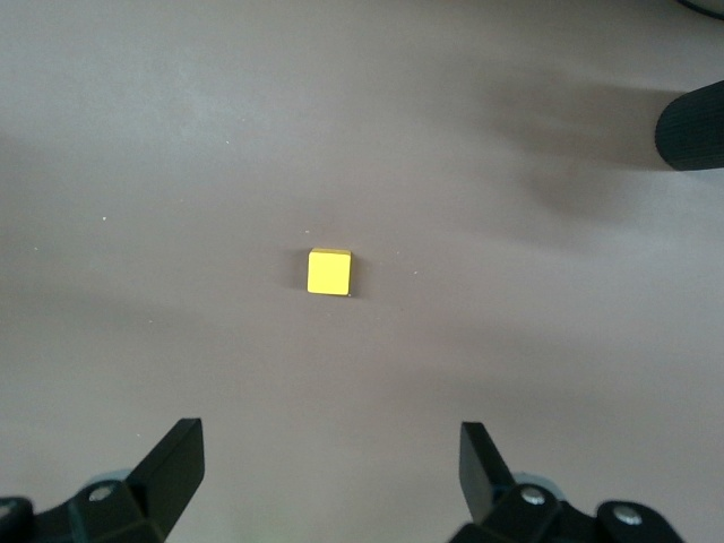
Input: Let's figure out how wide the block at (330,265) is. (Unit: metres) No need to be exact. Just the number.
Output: 0.05
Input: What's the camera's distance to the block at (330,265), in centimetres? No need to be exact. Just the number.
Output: 52
